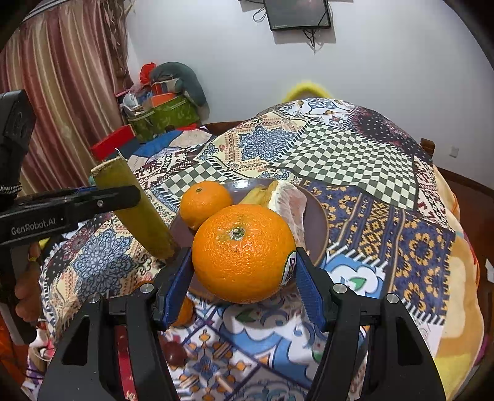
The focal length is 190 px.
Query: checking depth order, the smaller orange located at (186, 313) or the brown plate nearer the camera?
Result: smaller orange
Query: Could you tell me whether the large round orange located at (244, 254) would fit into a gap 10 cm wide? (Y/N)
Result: Y
